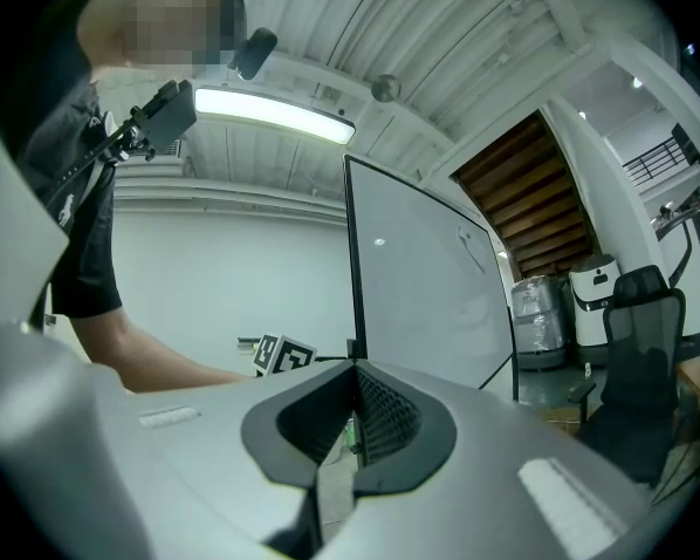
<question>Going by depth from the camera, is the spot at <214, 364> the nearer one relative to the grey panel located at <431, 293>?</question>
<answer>no</answer>
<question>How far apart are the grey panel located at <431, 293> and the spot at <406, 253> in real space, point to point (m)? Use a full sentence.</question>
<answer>The Euclidean distance from the grey panel located at <431, 293> to the spot at <406, 253> measures 0.15 metres.</answer>
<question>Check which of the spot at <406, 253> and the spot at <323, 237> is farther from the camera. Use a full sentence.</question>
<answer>As for the spot at <406, 253> and the spot at <323, 237>, the farther away is the spot at <323, 237>.</answer>
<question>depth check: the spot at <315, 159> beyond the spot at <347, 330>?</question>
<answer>no</answer>
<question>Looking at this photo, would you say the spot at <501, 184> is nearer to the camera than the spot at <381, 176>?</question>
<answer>no</answer>
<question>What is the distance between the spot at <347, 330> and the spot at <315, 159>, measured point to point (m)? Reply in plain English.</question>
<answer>Straight-line distance, the spot at <347, 330> to the spot at <315, 159>: 1.98 metres.</answer>
